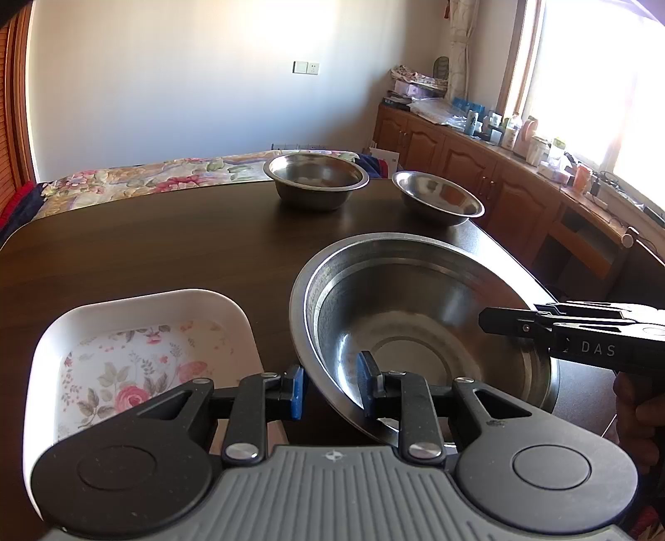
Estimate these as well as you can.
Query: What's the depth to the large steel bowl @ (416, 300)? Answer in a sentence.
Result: From where the picture was taken, the large steel bowl @ (416, 300) is about 22.4 centimeters away.
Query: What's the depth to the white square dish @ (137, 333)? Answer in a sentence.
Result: From where the picture was taken, the white square dish @ (137, 333) is about 17.6 centimeters away.
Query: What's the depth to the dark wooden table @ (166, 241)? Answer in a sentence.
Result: From where the picture was taken, the dark wooden table @ (166, 241) is about 28.3 centimeters away.
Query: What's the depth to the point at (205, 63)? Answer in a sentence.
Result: From where the picture was taken, the point at (205, 63) is about 141.1 centimeters away.
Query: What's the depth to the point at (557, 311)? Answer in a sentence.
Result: From where the picture was taken, the point at (557, 311) is about 18.2 centimeters away.
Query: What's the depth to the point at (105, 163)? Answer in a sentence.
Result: From where the picture was taken, the point at (105, 163) is about 151.2 centimeters away.
